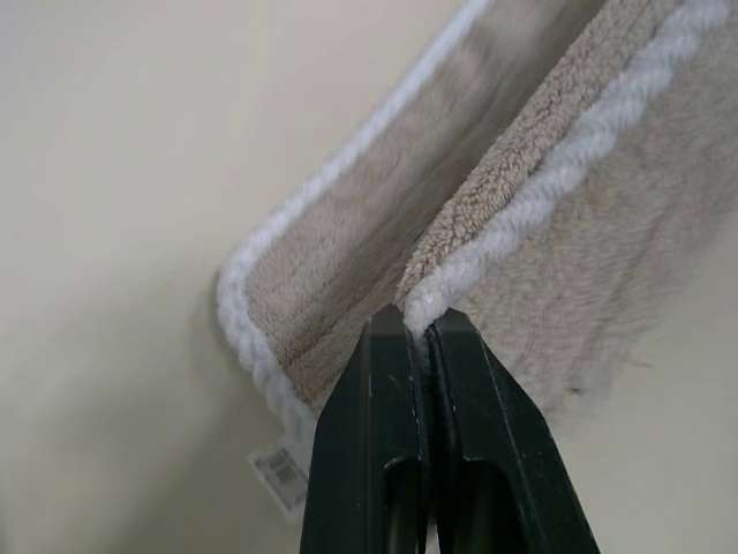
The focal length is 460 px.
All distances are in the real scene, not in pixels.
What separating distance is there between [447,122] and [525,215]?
0.081 metres

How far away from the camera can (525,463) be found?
0.191 ft

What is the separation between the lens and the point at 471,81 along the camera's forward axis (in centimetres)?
16.2

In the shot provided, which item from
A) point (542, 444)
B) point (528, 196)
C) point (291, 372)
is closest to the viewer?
point (542, 444)

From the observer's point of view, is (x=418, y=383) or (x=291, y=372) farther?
(x=291, y=372)

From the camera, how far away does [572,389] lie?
4.09 inches

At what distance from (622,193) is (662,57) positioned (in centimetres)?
3.1

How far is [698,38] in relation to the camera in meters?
0.106

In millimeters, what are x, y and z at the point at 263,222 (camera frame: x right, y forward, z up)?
(-36, 155, 19)

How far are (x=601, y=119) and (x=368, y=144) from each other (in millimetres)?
81

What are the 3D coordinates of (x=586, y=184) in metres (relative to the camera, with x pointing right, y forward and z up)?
(0.050, 0.104, 0.022)

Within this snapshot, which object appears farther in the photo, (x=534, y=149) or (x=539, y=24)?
(x=539, y=24)

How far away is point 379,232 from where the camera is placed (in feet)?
0.465

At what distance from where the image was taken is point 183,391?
0.473 feet

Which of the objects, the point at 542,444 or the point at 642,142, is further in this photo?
the point at 642,142

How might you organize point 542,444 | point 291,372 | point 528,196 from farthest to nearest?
point 291,372
point 528,196
point 542,444

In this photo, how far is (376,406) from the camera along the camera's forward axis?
6.4 centimetres

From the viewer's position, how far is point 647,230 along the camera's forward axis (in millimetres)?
110

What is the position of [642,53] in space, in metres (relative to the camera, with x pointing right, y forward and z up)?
(0.063, 0.103, 0.052)

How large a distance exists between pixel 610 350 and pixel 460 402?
0.194 ft

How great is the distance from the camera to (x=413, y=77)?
6.59 inches

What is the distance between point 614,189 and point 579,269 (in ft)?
0.069

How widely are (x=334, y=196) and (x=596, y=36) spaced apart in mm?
85
